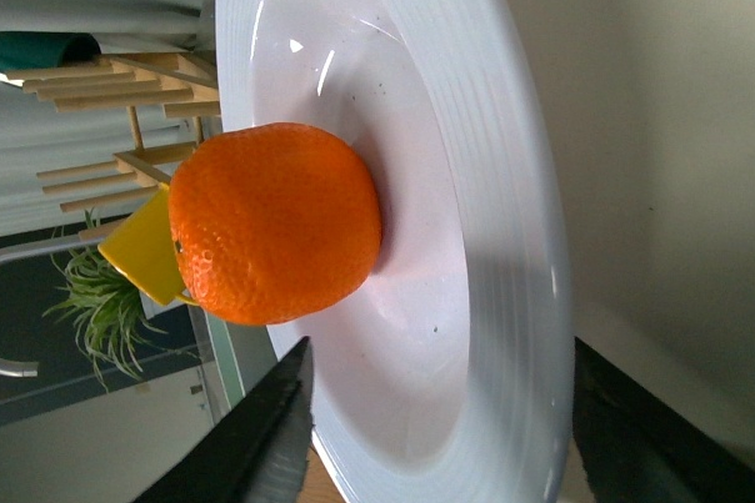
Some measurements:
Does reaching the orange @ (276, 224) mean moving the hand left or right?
Left for the orange @ (276, 224).
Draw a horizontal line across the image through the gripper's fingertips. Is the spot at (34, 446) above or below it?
The spot at (34, 446) appears below the gripper's fingertips in the image.
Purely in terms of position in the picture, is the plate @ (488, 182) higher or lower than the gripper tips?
The plate @ (488, 182) is higher in the picture.
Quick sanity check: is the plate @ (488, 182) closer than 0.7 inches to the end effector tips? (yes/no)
no
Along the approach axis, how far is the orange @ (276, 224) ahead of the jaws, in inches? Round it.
About 2 inches.
